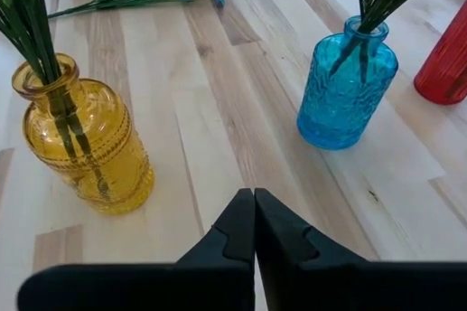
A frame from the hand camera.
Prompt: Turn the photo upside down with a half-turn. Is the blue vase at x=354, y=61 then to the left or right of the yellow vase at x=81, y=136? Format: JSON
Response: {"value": "left"}

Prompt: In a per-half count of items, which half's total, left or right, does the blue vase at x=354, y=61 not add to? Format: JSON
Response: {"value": "left"}

